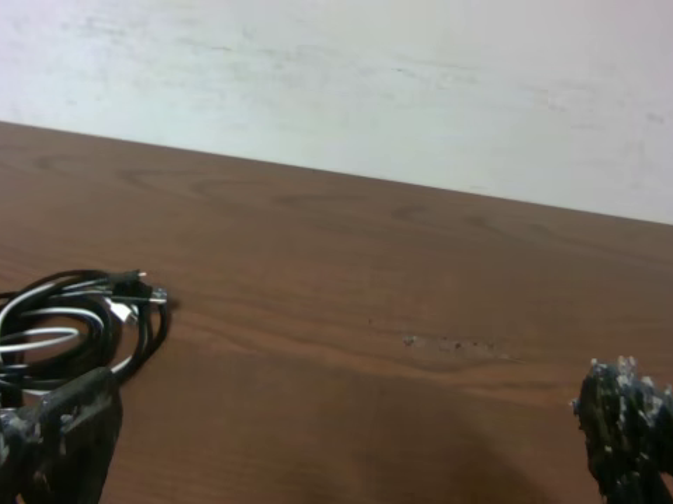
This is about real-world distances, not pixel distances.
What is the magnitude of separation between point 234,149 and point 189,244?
0.746 feet

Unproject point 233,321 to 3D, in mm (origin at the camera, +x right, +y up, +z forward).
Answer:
(-80, -54, 354)

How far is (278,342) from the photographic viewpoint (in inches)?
13.35

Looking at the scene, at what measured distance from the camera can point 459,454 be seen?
0.896ft

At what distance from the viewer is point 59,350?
0.31m

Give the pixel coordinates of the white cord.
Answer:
(38,338)

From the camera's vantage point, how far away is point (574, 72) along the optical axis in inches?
20.11

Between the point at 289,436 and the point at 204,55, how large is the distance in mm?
478

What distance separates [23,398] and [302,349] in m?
0.17

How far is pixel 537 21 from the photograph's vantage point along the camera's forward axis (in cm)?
49.1

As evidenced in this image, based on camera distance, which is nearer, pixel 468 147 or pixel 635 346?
pixel 635 346

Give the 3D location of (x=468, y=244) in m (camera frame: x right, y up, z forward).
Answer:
(0.142, 0.008, 0.487)

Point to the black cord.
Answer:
(156, 333)

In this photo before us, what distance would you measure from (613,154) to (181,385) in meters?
0.55

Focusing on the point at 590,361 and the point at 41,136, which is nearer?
the point at 590,361

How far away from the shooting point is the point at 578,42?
496 millimetres

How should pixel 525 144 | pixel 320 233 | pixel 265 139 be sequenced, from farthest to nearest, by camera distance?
pixel 265 139, pixel 525 144, pixel 320 233

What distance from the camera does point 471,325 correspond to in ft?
1.23

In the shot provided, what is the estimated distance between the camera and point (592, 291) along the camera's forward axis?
434 mm
